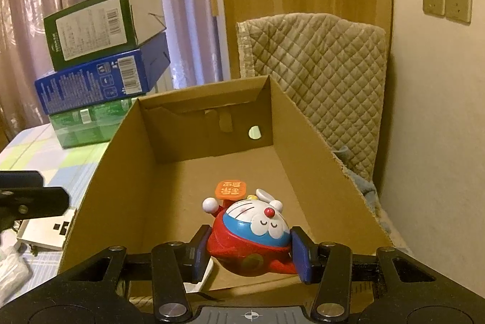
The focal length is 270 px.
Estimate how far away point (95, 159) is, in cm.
49.0
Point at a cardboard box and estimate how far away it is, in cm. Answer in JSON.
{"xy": [112, 23], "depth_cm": 39.7}
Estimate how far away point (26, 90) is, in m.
1.274
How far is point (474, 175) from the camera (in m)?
0.461
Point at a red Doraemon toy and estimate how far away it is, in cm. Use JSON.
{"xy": [248, 241], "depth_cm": 11.9}
